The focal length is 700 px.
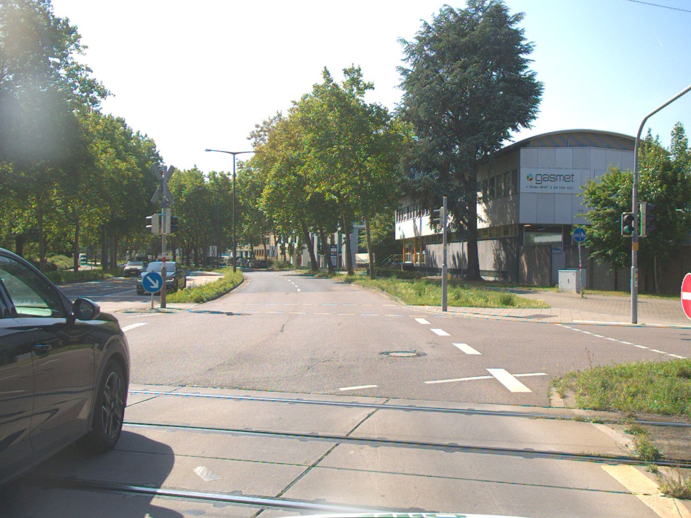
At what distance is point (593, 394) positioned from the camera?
772 cm

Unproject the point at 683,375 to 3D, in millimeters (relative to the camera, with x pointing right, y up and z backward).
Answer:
(4376, -1440, -8877)

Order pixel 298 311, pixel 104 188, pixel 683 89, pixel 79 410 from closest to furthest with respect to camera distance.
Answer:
1. pixel 79 410
2. pixel 683 89
3. pixel 298 311
4. pixel 104 188

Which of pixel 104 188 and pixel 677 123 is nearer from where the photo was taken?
pixel 677 123

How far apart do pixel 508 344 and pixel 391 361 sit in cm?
323

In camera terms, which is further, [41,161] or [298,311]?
[41,161]

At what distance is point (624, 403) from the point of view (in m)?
7.36

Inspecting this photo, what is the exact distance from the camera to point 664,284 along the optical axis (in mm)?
34612

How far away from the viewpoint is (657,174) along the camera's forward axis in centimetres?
3158

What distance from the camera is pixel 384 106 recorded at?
40981mm

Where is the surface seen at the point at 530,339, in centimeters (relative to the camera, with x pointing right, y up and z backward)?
(356, -149, -1332)

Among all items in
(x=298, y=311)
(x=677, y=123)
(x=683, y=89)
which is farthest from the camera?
(x=677, y=123)

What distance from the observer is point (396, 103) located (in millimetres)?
45167

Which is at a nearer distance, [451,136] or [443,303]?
[443,303]

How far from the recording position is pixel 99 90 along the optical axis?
42.9m

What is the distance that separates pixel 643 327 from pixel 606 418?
10661 mm

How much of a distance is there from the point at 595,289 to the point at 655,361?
26038 millimetres

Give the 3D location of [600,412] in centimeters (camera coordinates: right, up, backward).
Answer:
(263, -151, -710)

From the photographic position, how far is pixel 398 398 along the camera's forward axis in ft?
25.7

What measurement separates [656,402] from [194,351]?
6.88 metres

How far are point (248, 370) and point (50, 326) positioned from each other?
4933 mm

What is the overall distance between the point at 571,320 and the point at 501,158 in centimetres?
3153

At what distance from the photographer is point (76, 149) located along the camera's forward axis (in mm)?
39308
